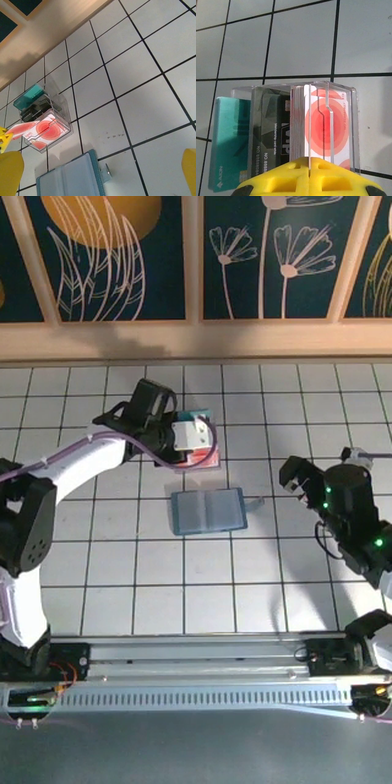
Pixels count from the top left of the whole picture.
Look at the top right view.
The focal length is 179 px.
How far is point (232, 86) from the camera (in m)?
0.28
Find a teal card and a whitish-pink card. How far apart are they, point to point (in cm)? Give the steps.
Teal card: pixel (229, 141), depth ≈ 16.8 cm
Whitish-pink card: pixel (325, 124), depth ≈ 16.1 cm
Offset in the image plane ≈ 9.2 cm
Depth offset = 16.8 − 16.1 = 0.7 cm
Straight-line distance = √(offset in the image plane² + depth offset²) = √(9.2² + 0.7²) = 9.2 cm
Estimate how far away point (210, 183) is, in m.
0.16
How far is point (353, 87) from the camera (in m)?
0.19
